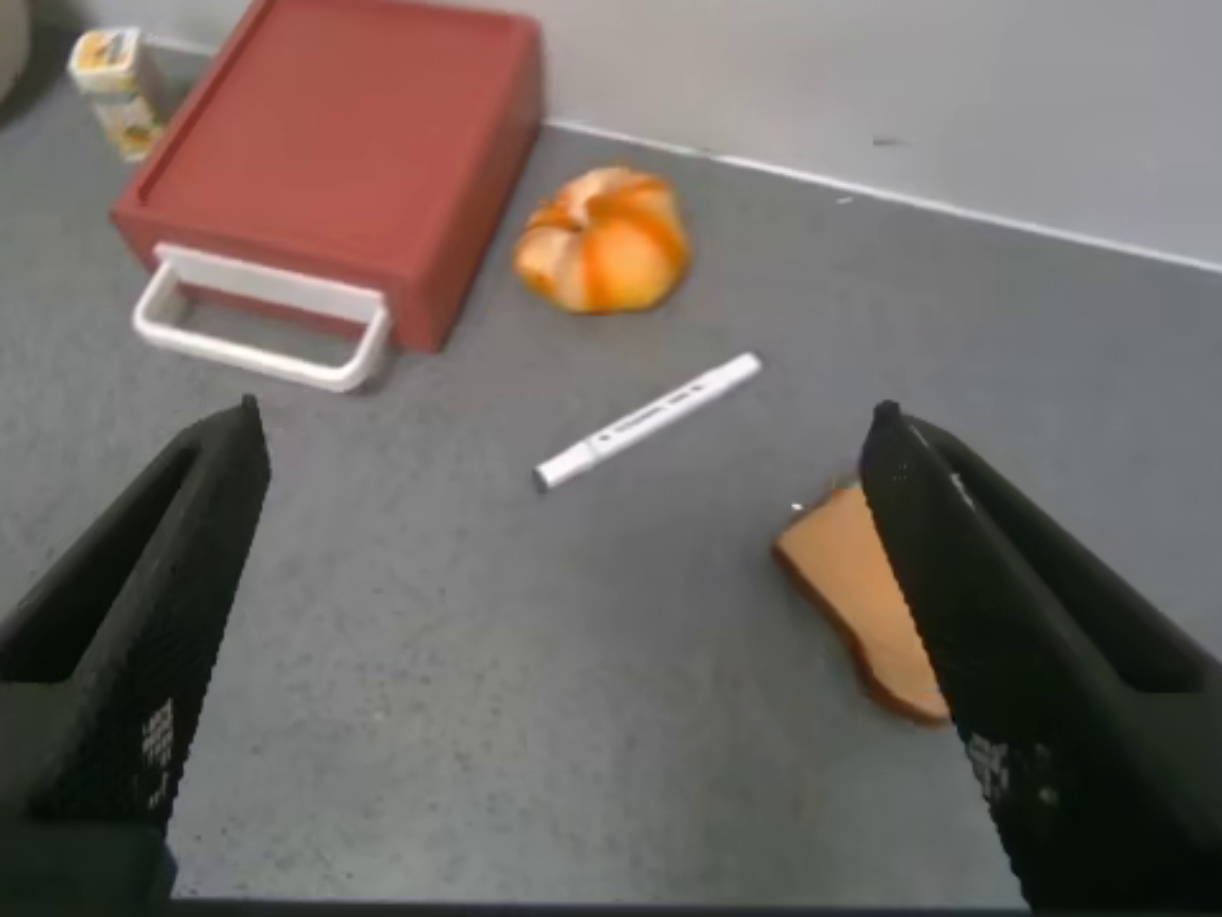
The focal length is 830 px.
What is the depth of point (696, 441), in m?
0.464
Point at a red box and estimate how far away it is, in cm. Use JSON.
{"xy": [334, 164], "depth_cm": 47.7}
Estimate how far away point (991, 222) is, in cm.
51.3
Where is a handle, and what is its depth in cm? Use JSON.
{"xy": [197, 268], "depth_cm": 49.0}
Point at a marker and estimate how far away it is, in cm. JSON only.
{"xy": [655, 416], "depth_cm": 45.8}
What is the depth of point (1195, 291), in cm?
48.0
